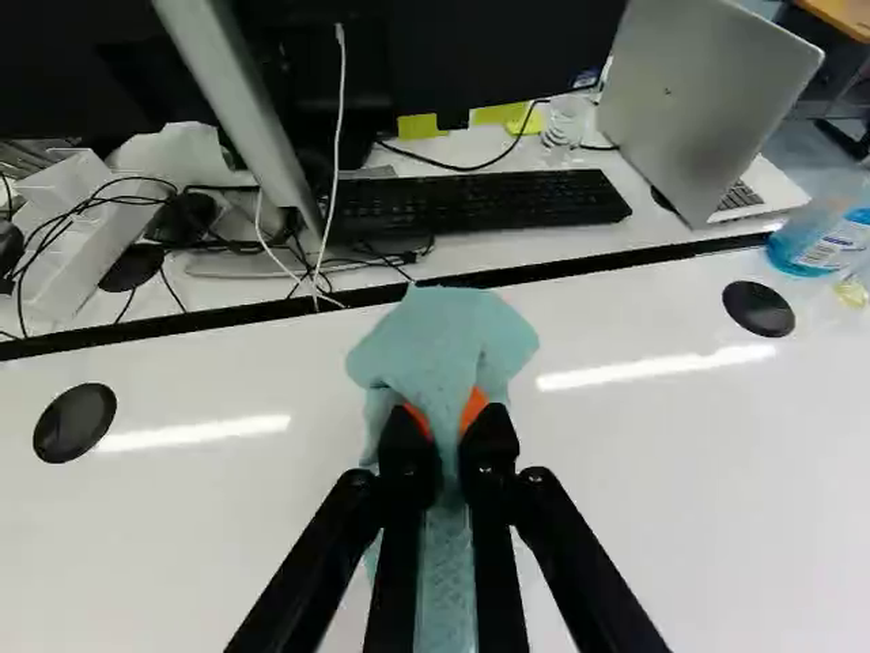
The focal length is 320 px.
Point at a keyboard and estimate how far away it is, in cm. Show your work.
Pixel: (553, 197)
Edges: (335, 211), (621, 198)
Size in the image = sqrt((621 - 335)^2 + (211 - 198)^2) = 286 px
Actual size: about 42.1 cm
Depth = focal length * actual size / size in the image = 320 * 42.1 / 286 = 47.1 cm
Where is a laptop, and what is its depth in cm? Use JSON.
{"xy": [704, 78], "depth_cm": 39.6}
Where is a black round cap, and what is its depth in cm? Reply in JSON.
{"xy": [91, 402], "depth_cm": 33.8}
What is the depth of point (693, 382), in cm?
36.8
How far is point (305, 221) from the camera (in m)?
0.42
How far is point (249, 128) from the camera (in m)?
0.27
